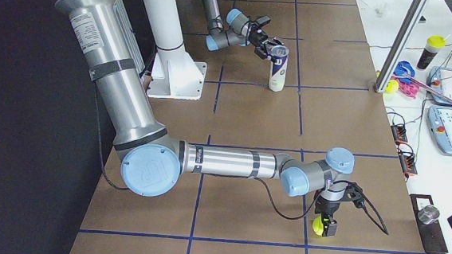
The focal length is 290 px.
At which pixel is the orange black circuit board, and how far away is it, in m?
(398, 130), 1.380 m
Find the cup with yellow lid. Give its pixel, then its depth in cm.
(434, 43), 156.4 cm
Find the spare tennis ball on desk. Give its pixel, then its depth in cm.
(391, 86), 154.4 cm
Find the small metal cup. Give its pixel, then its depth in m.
(429, 214), 1.084 m
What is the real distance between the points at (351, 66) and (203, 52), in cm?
80.4
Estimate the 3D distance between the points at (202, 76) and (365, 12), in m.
1.355
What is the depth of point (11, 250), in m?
0.848
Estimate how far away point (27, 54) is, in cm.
82.7
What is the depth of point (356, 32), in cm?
174.4
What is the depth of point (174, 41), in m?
1.245
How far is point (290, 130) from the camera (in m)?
1.303
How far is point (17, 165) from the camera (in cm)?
84.1
